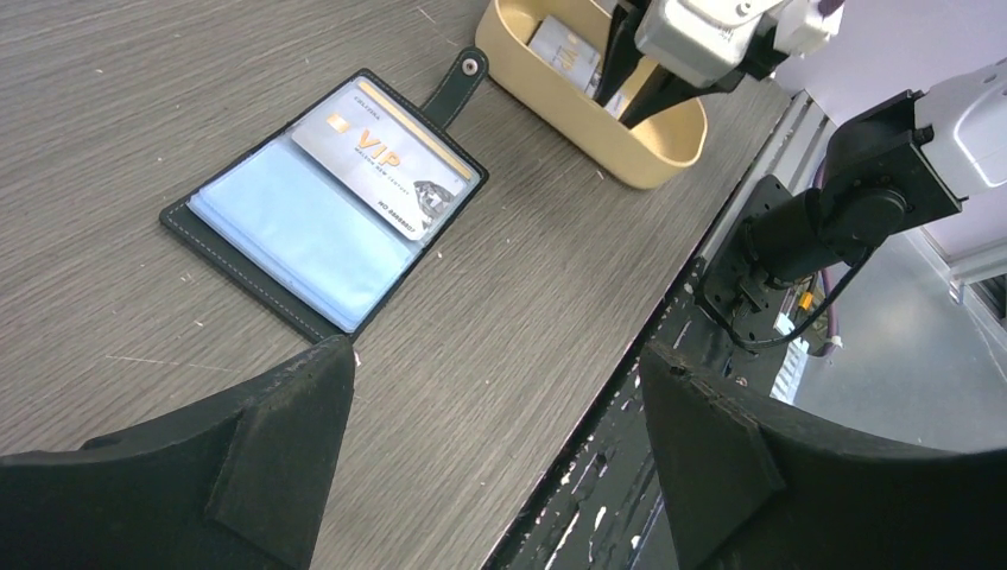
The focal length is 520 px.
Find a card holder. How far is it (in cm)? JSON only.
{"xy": [211, 219], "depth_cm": 23.4}
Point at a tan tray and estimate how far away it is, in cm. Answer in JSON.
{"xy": [645, 154], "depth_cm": 36.4}
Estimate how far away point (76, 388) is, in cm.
19.9
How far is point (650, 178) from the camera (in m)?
0.383
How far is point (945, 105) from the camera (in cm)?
30.5
